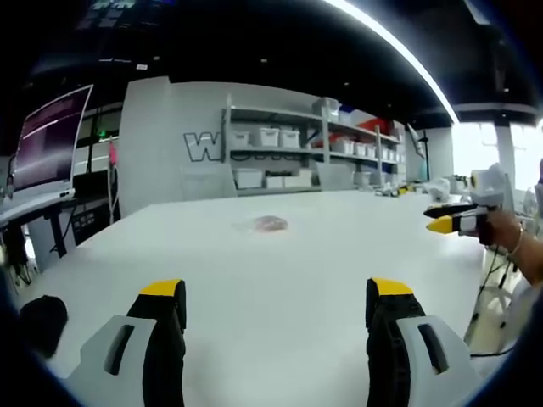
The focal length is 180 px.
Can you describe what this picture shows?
A two-fingered gripper is held over a big white table with a small pinkish item on it, in a room with storage shelves along the wall and a person's arm holding another device on the right.
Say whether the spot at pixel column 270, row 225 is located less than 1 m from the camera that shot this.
yes
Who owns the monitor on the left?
The photo can't tell me that.
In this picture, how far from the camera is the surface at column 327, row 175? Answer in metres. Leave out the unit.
1.55
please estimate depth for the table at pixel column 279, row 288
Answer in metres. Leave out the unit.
0.20
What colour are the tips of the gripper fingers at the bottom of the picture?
Yellow-orange
